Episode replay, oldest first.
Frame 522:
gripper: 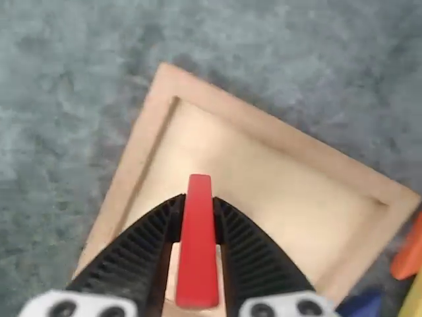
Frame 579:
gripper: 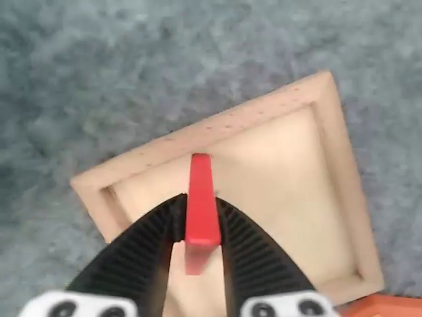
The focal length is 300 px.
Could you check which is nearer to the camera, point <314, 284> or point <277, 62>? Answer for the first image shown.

point <277, 62>

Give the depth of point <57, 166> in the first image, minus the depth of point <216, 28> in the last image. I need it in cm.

2.1

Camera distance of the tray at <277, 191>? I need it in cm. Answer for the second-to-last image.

14.0

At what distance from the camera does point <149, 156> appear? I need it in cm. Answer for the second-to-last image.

13.4

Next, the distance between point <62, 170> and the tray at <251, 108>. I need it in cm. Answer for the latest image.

9.2

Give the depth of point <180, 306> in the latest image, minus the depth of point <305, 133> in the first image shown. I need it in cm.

3.8

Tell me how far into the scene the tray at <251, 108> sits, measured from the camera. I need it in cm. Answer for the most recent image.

12.7

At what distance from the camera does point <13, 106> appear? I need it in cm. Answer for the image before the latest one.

13.7

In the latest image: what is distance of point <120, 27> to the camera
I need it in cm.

12.3

